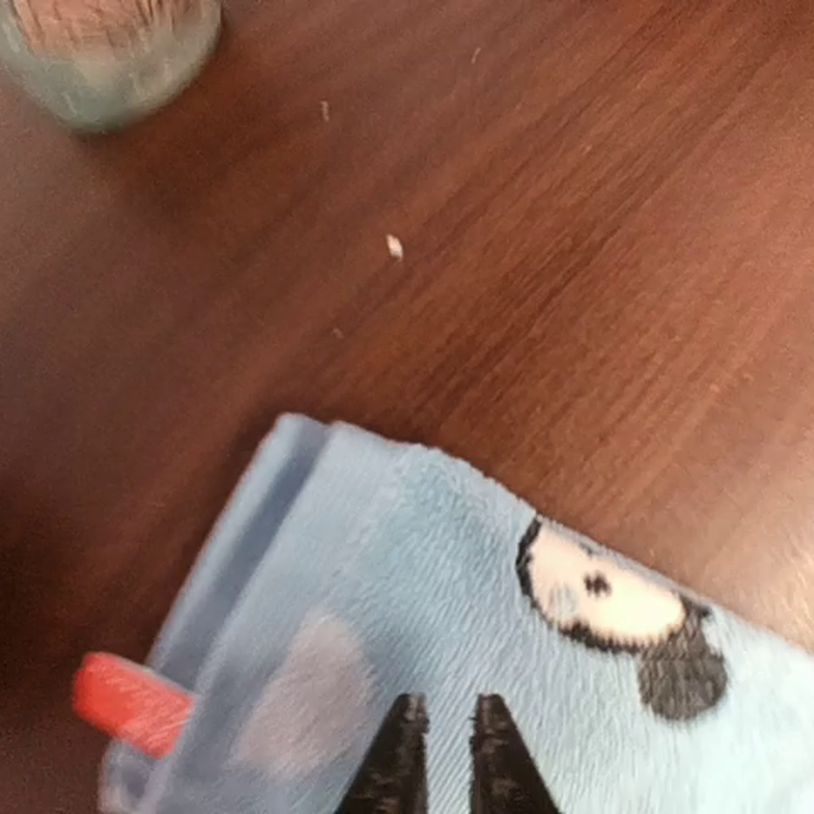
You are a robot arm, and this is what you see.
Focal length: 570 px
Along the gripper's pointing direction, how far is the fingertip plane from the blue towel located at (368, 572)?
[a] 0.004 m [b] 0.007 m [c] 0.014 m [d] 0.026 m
[d]
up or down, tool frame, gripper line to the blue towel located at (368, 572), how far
Up 0.014 m
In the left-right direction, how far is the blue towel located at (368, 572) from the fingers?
Left 0.016 m
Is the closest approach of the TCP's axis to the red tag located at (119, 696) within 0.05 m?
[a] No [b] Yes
[a]
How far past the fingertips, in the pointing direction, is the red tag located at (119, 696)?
0.008 m
